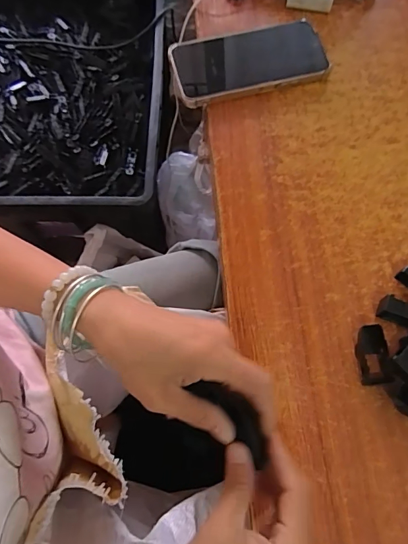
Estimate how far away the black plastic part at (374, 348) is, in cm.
34.0
